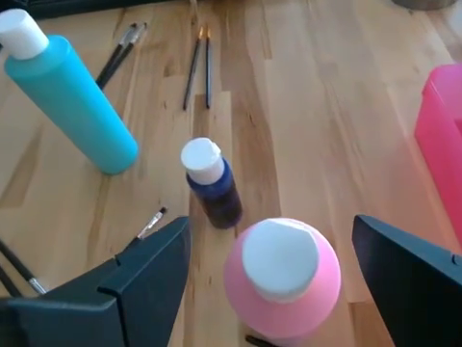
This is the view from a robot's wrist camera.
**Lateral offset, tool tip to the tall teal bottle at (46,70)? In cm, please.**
Left 15.8 centimeters.

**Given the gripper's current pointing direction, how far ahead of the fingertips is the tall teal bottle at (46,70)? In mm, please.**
About 140 millimeters.

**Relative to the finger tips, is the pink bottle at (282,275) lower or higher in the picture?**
Lower.

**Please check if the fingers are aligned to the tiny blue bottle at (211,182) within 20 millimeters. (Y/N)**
N.

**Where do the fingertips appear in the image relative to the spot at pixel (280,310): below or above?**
Above.

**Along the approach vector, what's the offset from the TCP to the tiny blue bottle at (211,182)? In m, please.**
About 0.109 meters.

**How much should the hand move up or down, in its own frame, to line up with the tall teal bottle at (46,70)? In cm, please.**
Up 4.7 centimeters.

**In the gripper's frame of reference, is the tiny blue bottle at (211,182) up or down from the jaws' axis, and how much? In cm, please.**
Down 2.8 centimeters.

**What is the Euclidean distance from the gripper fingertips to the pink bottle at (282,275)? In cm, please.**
About 1.6 centimeters.

